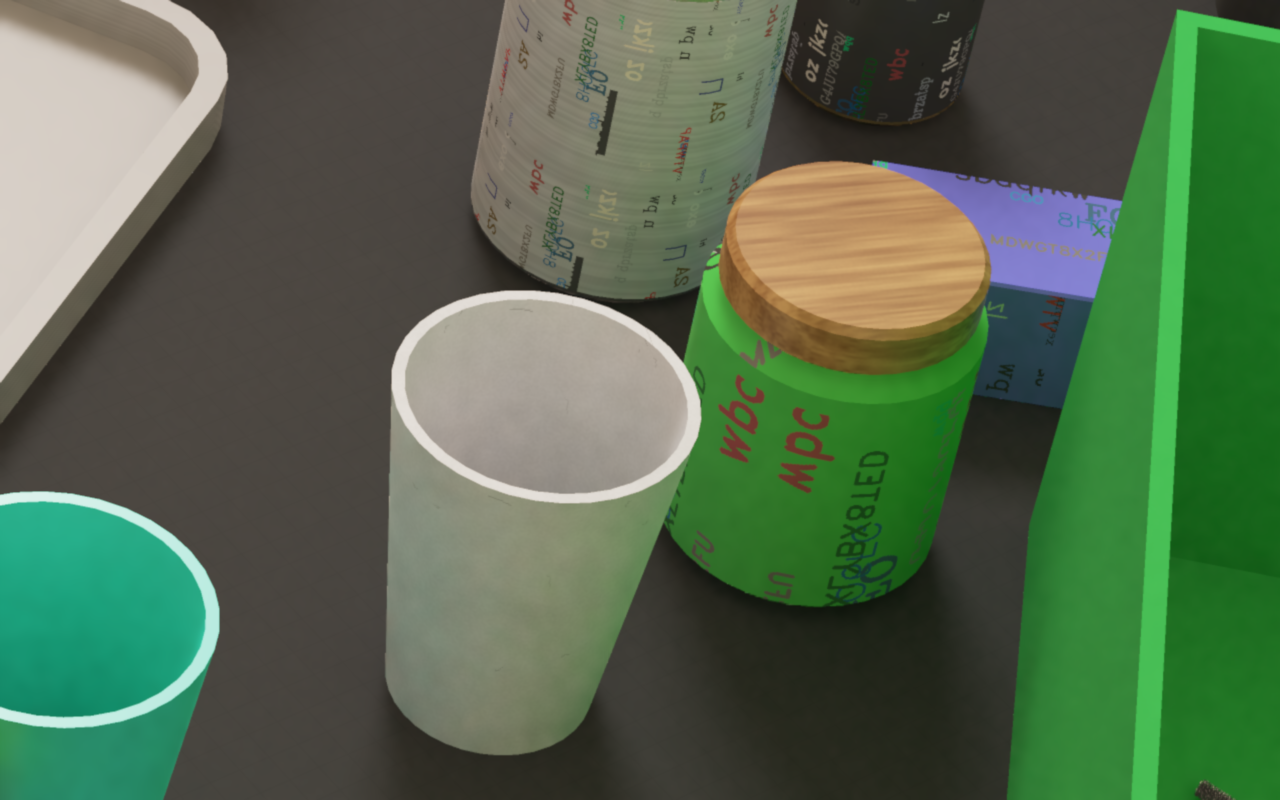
* **measured depth of the cup at 507,558:** 1.3 meters
* **depth to the jar at 830,383:** 1.3 meters
* **the point at 396,535 depth (from camera):** 1.3 meters
* **range delta the point at 371,152 minus the point at 486,553:** 0.2 meters
* **lens-to-point at 1076,639 distance:** 1.3 meters
* **range to the point at 1060,278:** 1.4 meters
* **the point at 514,565 camera depth:** 1.3 meters
